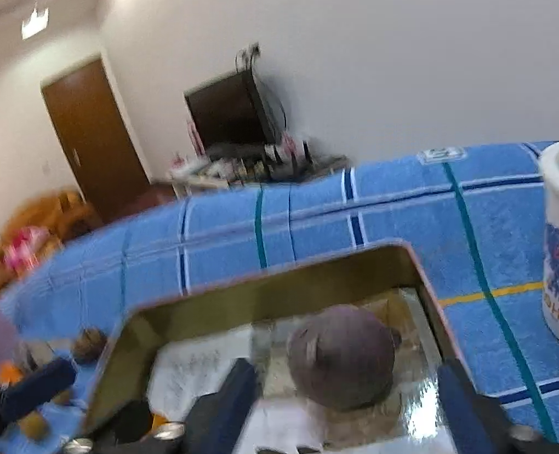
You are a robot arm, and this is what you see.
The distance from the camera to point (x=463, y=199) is 0.21 m.
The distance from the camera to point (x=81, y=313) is 0.33 m.
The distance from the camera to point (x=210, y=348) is 0.23 m.
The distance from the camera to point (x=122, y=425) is 0.10 m.
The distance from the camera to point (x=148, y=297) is 0.29 m.
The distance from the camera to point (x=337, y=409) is 0.15 m.
